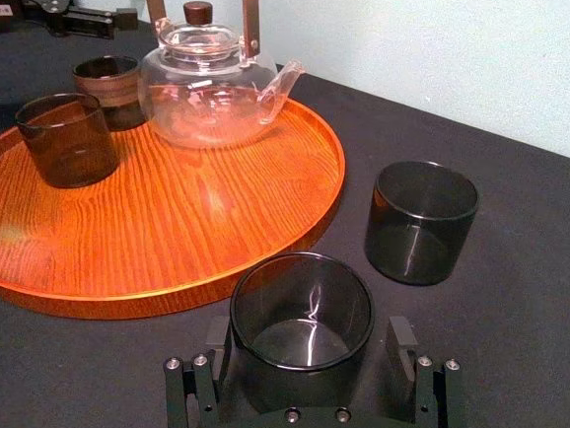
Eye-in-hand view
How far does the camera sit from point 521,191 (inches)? Around 13.5 inches.
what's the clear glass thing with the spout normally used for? It's a teapot, used for brewing and pouring tea.
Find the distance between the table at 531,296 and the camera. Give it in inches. Around 10.0 inches.
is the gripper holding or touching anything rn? Dark cup is between the open fingers, doesn't look gripped yet.
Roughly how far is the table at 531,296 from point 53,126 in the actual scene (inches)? Around 14.6 inches.
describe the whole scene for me A round orange-brown wood-grain tray sits on a dark surface next to a pale wall, with a clear glass teapot and two tinted cups on it. Two more dark tinted cups stand off the tray, one of them between the gripper's fingers at the bottom of the view. Part of another black mechanical device shows at the top left.
